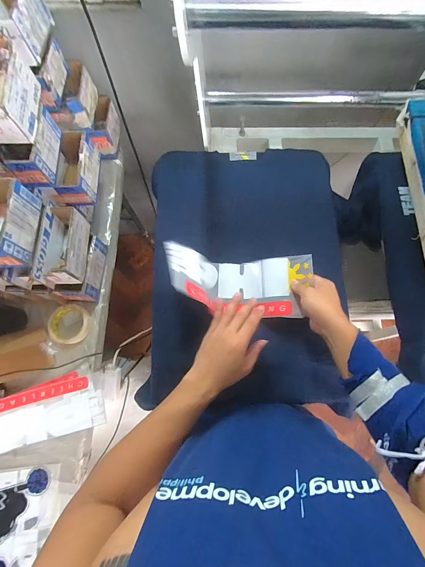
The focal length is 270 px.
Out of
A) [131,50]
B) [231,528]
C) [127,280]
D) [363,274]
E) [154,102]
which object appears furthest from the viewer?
[127,280]

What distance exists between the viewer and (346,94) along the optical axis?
0.656 metres

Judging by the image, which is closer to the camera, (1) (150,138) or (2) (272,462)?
(2) (272,462)

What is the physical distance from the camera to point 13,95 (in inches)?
21.56

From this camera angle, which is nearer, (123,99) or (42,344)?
(42,344)

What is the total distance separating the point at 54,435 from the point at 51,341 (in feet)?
0.717

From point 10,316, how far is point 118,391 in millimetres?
335

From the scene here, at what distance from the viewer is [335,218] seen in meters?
0.667

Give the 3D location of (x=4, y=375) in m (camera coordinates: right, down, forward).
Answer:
(-0.461, 0.212, 0.634)

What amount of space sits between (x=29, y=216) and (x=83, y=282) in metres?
0.166

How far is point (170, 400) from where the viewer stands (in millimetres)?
386

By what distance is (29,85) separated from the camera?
598 millimetres

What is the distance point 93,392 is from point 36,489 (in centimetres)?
22.6

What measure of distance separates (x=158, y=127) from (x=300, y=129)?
1.465ft

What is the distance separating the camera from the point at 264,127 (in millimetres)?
842

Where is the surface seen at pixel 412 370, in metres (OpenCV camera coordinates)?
(0.439, 0.191, 0.525)

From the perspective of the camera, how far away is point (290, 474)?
9.42 inches

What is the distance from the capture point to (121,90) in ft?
2.585

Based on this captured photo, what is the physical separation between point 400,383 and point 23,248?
2.284ft

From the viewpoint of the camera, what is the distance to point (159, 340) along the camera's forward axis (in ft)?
1.802

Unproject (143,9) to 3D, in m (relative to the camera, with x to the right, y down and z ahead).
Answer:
(-0.154, -0.635, 0.693)

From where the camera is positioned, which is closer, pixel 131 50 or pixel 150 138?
pixel 131 50

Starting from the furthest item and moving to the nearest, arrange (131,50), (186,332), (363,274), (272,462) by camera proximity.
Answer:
(131,50)
(363,274)
(186,332)
(272,462)
